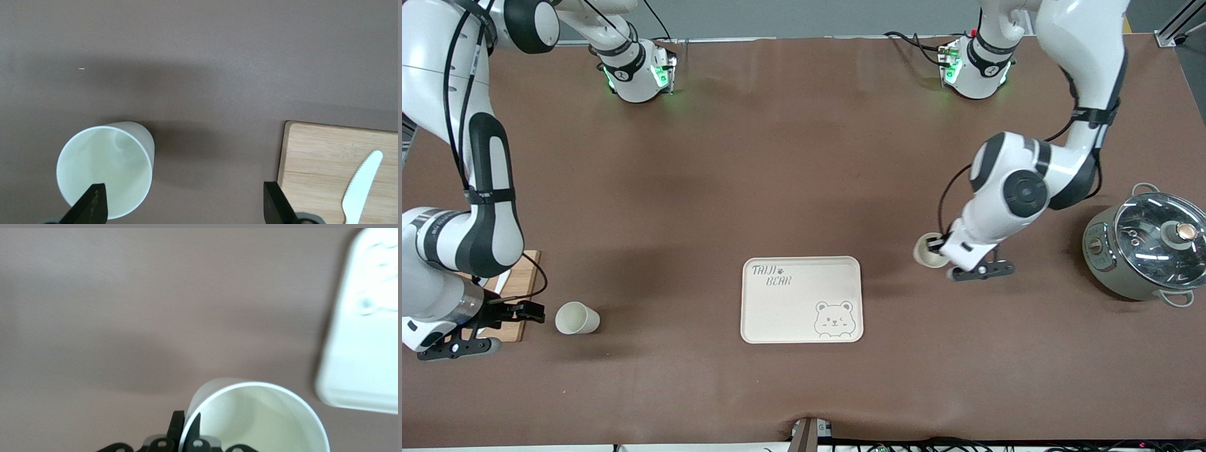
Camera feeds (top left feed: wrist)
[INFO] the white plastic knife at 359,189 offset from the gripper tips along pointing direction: 0.110 m
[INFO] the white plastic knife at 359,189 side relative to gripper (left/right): Right
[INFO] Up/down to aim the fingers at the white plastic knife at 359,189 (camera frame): Down
